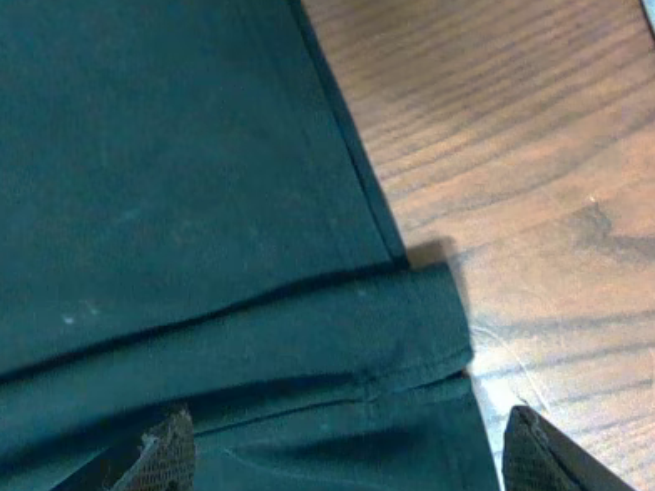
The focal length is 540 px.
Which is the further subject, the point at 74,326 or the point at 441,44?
the point at 74,326

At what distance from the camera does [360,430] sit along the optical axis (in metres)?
0.232

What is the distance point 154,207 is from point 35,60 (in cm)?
7.5

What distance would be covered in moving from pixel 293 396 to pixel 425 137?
0.399 feet

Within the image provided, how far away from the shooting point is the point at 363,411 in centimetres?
23.1

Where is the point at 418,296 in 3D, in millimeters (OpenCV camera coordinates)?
(38, 21, 226)

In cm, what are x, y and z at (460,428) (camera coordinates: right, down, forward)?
(5.7, 7.9, 23.0)

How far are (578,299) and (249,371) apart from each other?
14.2 cm

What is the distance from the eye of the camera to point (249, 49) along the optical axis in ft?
0.713

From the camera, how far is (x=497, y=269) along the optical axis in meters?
0.223

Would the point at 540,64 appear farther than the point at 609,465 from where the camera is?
No

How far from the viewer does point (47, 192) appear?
23.1cm

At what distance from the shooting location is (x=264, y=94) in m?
0.220

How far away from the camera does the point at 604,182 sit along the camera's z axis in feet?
0.705

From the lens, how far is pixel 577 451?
0.076m

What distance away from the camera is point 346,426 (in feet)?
0.760

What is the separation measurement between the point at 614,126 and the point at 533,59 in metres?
0.042

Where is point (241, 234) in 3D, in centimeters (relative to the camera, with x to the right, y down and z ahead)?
(-3.6, -0.4, 22.8)

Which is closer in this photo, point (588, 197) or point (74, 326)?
point (588, 197)

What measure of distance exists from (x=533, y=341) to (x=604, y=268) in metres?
0.042

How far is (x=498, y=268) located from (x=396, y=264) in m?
0.042
